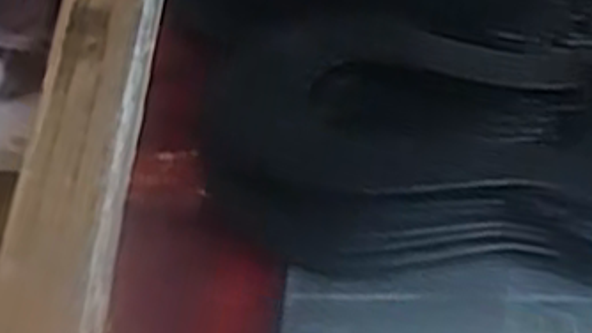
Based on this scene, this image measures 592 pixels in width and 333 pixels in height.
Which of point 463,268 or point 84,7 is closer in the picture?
point 463,268

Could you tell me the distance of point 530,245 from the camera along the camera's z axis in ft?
1.326

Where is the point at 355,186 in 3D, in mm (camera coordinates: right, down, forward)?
(19, 7, 393)

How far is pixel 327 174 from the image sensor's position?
0.395 meters

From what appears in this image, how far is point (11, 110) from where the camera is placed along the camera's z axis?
4.162 ft

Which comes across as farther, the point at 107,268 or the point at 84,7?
the point at 84,7

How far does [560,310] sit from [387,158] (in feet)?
0.257

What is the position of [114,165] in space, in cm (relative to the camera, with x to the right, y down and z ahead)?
(-6.6, 0.0, 43.6)

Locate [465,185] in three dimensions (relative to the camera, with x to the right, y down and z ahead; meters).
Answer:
(0.055, 0.006, 0.390)

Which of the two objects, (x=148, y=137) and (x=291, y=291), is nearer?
(x=291, y=291)

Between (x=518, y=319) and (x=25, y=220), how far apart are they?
0.573 ft

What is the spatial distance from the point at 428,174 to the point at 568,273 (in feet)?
0.203

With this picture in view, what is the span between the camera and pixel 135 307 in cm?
42.2

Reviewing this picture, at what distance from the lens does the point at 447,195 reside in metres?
0.394

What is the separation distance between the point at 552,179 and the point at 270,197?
0.305ft

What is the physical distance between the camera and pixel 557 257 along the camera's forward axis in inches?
15.93

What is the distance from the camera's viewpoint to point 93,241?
16.41 inches

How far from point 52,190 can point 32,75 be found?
818mm

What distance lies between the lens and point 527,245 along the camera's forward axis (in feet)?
1.328

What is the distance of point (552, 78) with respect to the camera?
0.415 m

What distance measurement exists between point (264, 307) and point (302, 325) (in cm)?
1.5
